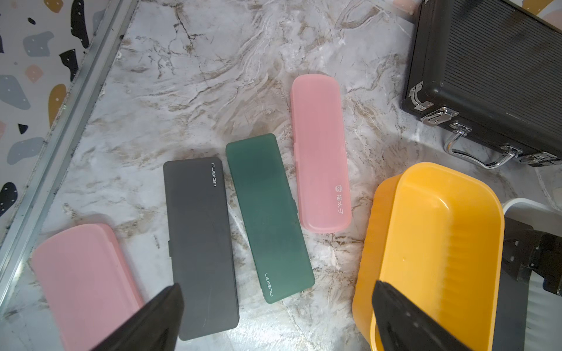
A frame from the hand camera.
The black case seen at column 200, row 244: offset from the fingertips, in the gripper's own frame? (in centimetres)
left 9.2, then down 7.9, then forward 11.6
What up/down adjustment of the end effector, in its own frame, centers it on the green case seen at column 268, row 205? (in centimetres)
down 5.2
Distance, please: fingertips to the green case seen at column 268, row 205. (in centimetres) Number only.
16.2
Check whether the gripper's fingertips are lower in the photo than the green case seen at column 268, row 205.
Yes
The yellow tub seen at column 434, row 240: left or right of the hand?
right
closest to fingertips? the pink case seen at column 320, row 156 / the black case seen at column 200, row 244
black case
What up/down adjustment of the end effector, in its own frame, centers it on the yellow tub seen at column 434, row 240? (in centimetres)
down 13.1
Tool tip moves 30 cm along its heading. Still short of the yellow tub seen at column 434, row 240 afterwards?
No
